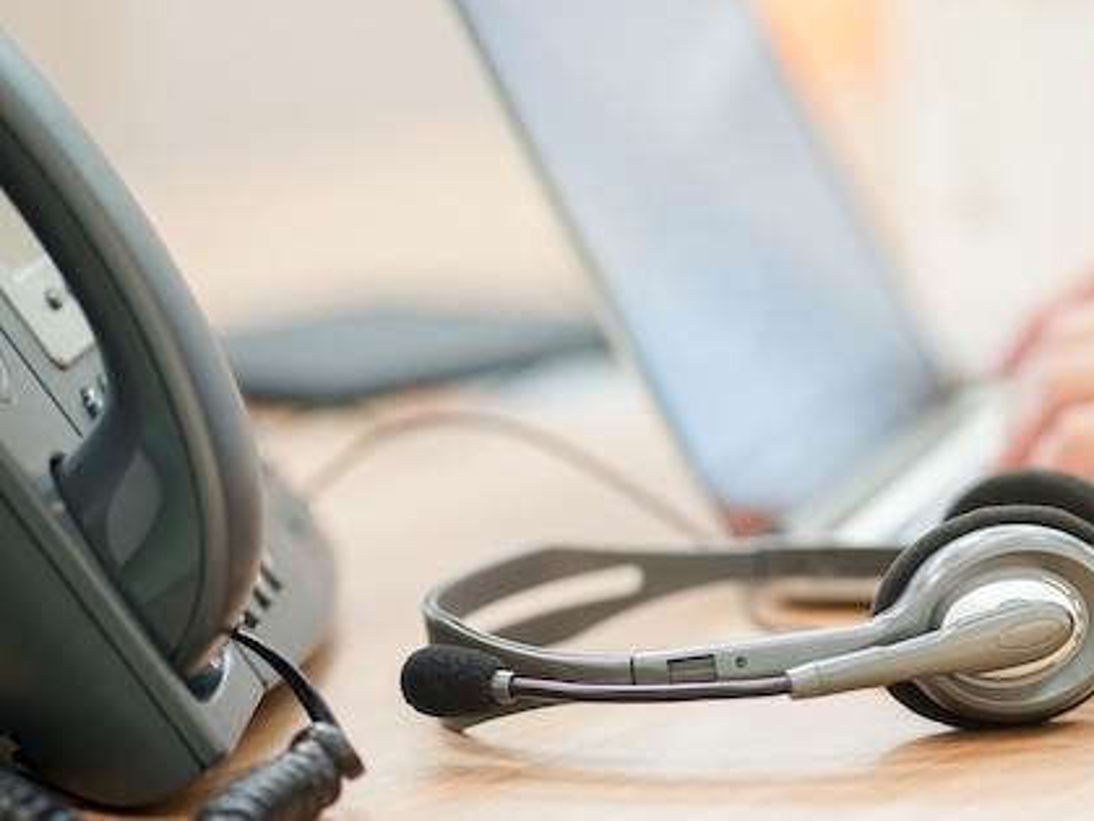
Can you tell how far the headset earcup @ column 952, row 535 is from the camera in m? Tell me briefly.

Roughly 0.843 m.

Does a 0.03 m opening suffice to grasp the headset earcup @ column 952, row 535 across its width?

Nope

